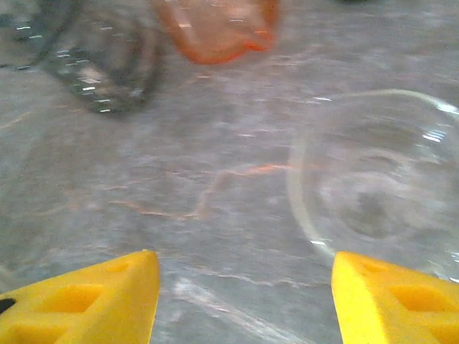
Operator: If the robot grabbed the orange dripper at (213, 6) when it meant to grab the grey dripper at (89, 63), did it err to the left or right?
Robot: right
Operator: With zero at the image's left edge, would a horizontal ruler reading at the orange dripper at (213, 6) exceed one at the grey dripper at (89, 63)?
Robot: yes
